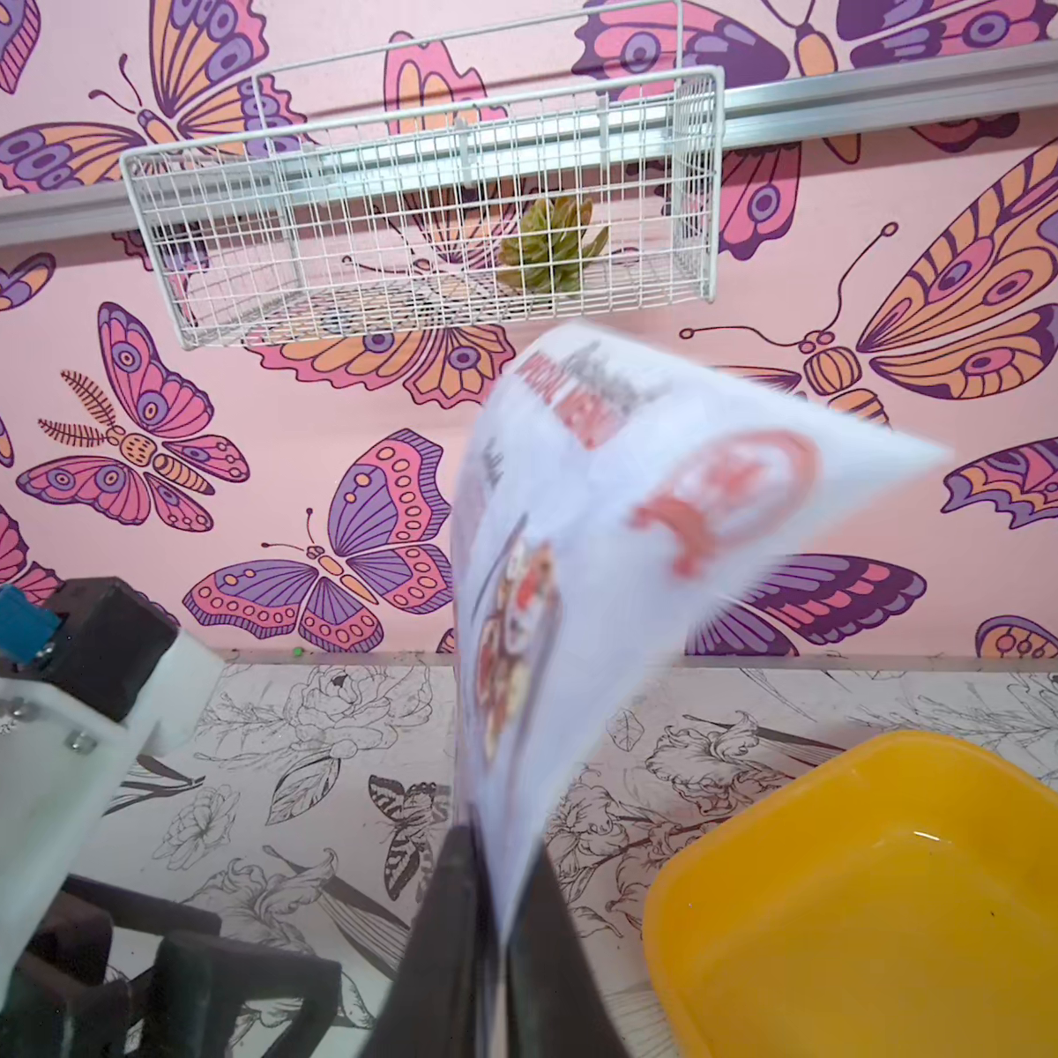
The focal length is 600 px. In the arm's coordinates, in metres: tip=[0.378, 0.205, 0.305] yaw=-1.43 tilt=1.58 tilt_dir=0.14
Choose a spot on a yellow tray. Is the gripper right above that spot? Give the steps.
Yellow tray: pixel (940, 915)
Spot straight below the gripper: (491, 858)
Error right in the picture ≈ 0.223 m
Error up in the picture ≈ 0.154 m, after correcting for the viewing angle (in raw pixels, the point is below the landing spot)
Picture right, in the arm's axes = (cos(yaw), sin(yaw)) = (cos(-1.43), sin(-1.43)) = (0.140, -0.990)
Picture up, in the arm's axes = (-sin(yaw), cos(yaw)) = (0.990, 0.140)
Move = error right × picture right + error up × picture up = 0.223 × (0.140, -0.990) + 0.154 × (0.990, 0.140) = (0.184, -0.199) m
Target = tip + move = (0.378, 0.205) + (0.184, -0.199) = (0.562, 0.006) m
Length of the move = √(0.184² + (-0.199)²) = 0.271 m
Lined up (within 0.02 m)? 0.271 ≥ 0.02, so no
